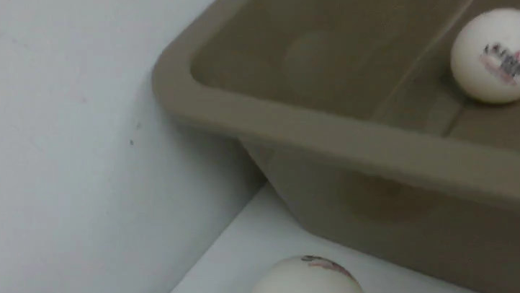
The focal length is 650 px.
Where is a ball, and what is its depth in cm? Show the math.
Pixel: (504, 46)
Edge pixels: (502, 9), (502, 102)
Span in pixels = 102 - 9 = 93 px
Physical span: about 4.1 cm
Depth = focal length * physical span / span in pixels = 650 * 4.1 / 93 = 28.7 cm
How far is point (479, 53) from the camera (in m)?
0.28
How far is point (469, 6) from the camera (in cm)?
36.0
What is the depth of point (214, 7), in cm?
24.1
